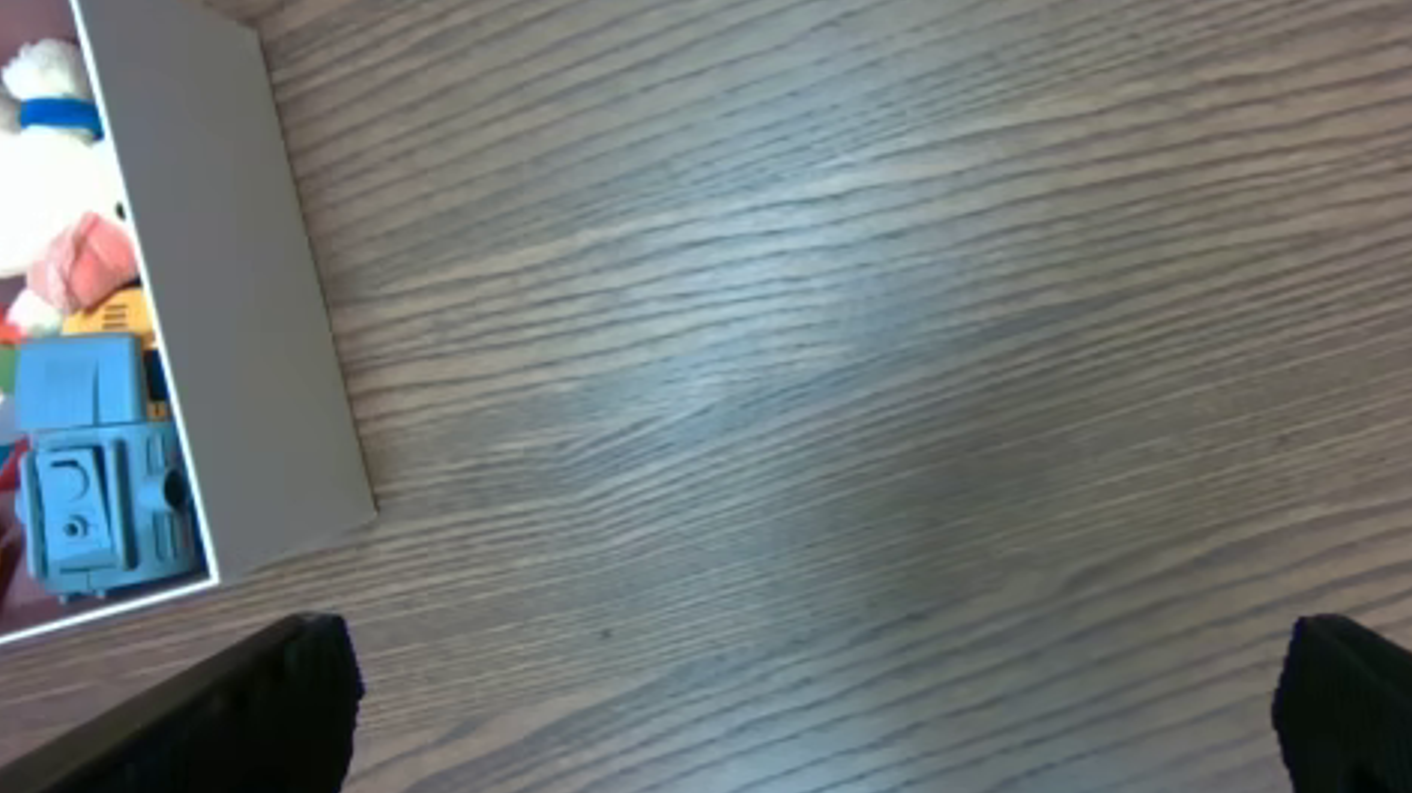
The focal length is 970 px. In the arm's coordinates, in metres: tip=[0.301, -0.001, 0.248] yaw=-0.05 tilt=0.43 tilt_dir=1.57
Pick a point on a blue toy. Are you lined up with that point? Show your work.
Blue toy: pixel (103, 468)
Spot straight below the gripper: (822, 413)
Error right in the image ≈ -0.219 m
Error up in the image ≈ -0.013 m
Image right, in the arm's axes = (cos(yaw), sin(yaw)) = (cos(-0.05), sin(-0.05)) = (0.999, -0.050)
Image up, in the arm's axes = (-sin(yaw), cos(yaw)) = (0.050, 0.999)
Move = error right × image right + error up × image up = -0.219 × (0.999, -0.050) + (-0.013) × (0.050, 0.999) = (-0.219, -0.002) m
New position = tip + move = (0.301, -0.001) + (-0.219, -0.002) = (0.082, -0.003) m
Distance to move = √((-0.219)² + (-0.002)²) = 0.219 m
Lined up (within 0.02 m)? 0.219 ≥ 0.02, so no
